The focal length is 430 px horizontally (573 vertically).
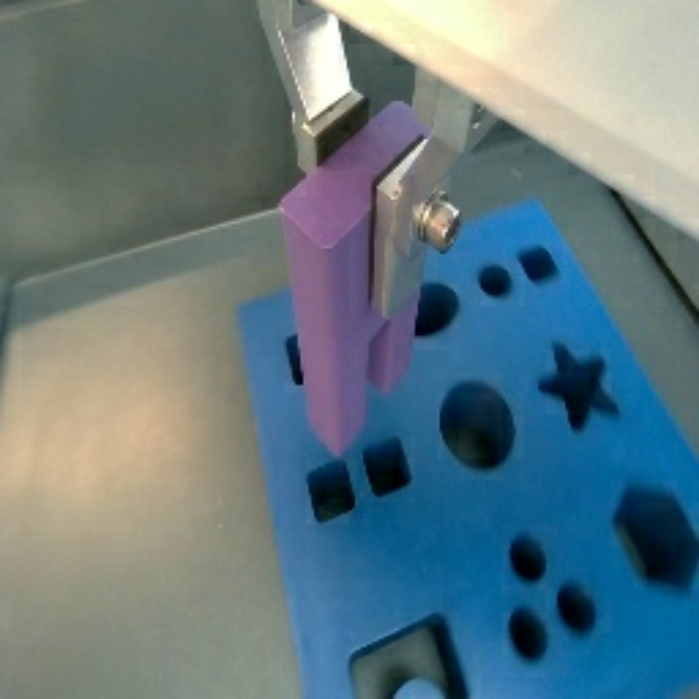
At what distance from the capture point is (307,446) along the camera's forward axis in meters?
0.24

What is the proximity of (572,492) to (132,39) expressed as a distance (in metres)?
0.35

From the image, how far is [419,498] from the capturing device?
22.8 cm

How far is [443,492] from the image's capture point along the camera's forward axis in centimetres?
22.8

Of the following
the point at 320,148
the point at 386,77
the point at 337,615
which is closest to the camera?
the point at 320,148

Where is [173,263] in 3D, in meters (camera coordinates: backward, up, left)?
(-0.368, 0.056, 0.146)

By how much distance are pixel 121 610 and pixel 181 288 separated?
186 millimetres

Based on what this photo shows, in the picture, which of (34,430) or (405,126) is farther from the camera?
(34,430)

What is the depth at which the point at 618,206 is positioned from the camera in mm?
374

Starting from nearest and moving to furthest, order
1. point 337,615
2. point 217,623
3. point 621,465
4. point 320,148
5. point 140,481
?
point 320,148, point 337,615, point 621,465, point 217,623, point 140,481

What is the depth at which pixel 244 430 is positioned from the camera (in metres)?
0.30

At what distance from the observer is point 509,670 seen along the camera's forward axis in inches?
7.65

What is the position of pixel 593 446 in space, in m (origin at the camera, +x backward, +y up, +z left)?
(-0.235, -0.041, -0.140)

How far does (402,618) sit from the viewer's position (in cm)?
20.5

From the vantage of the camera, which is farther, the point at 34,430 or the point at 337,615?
the point at 34,430

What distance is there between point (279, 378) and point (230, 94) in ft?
0.60

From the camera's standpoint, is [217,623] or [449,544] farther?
[217,623]

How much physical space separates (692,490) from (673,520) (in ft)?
0.05

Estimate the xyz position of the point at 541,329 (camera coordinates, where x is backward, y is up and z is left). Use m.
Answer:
(-0.267, 0.010, -0.126)

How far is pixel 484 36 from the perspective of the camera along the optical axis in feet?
0.24

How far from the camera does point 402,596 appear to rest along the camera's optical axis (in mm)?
209

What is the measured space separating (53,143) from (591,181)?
1.479 feet

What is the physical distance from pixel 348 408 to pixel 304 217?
7.0cm
